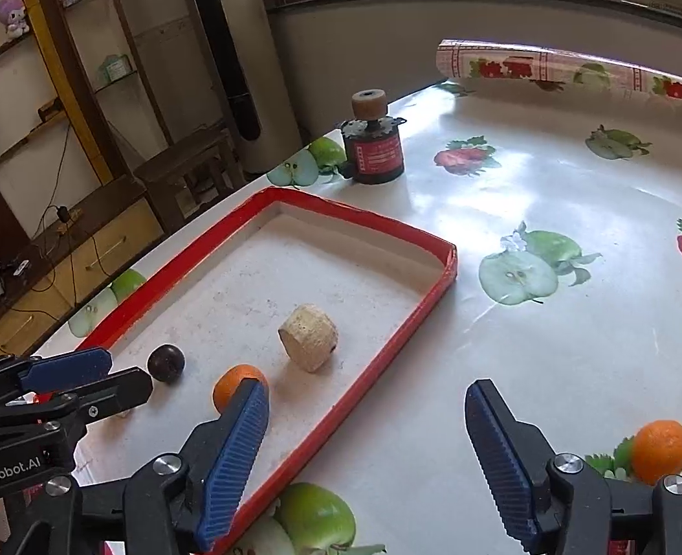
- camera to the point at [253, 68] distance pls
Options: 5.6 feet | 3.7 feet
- 5.6 feet
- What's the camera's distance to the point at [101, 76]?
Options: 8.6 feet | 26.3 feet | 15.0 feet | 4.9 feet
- 4.9 feet
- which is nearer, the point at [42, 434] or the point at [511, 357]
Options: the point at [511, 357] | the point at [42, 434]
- the point at [42, 434]
